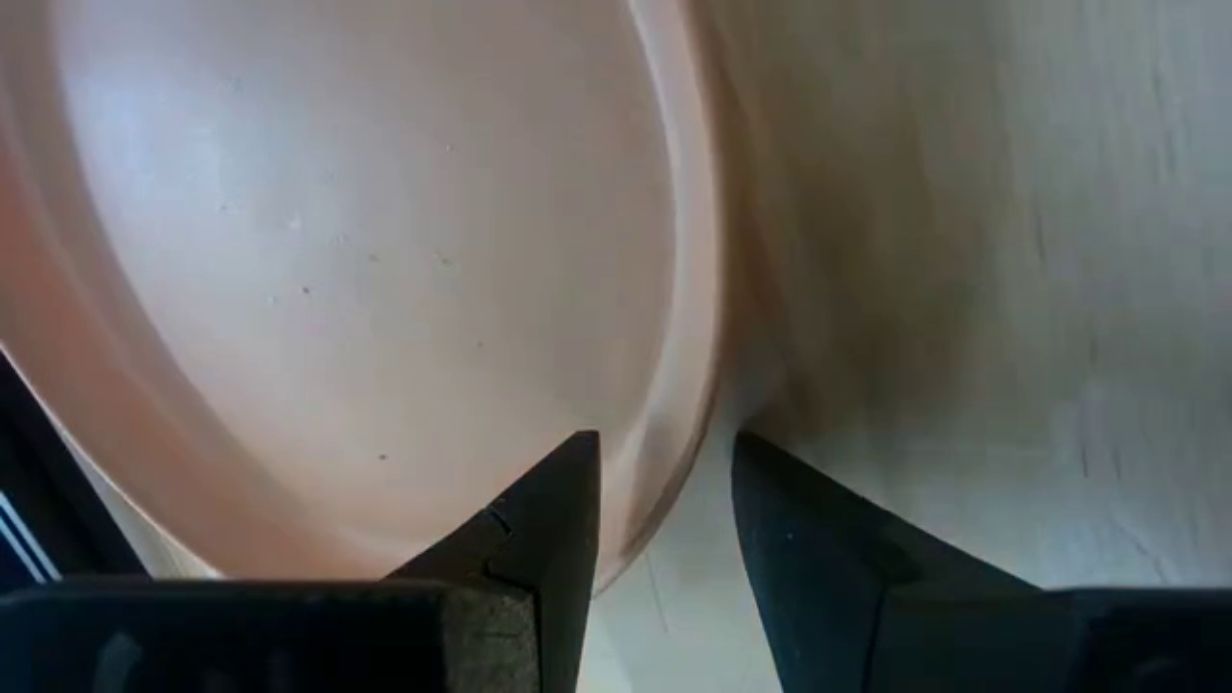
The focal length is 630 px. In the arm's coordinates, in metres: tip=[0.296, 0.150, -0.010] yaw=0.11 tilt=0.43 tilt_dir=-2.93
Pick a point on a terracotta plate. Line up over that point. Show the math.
Terracotta plate: pixel (366, 270)
Going straight down, the gripper lands at: (677, 460)
Offset right in the picture ≈ -0.063 m
Offset up in the picture ≈ 0.028 m
Picture right, in the arm's axes = (cos(yaw), sin(yaw)) = (cos(0.11), sin(0.11)) = (0.994, 0.110)
Picture up, in the arm's axes = (-sin(yaw), cos(yaw)) = (-0.110, 0.994)
Move = offset right × picture right + offset up × picture up = -0.063 × (0.994, 0.110) + 0.028 × (-0.110, 0.994) = (-0.066, 0.021) m
Goal = tip + move = (0.296, 0.150) + (-0.066, 0.021) = (0.230, 0.171) m
Length of the move = √((-0.066)² + 0.021²) = 0.069 m
Lined up to begin with (within 0.02 m)? 0.069 ≥ 0.02, so no
